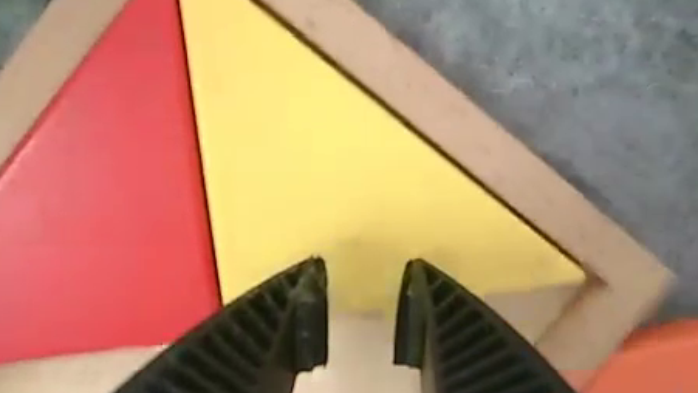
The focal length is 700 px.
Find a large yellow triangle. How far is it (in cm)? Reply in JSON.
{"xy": [314, 158], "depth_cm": 12.5}
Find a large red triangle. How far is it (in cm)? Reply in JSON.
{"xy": [65, 187], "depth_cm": 12.3}
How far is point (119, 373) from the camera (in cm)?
14.0
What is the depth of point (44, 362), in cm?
13.8
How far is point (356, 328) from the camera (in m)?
0.14
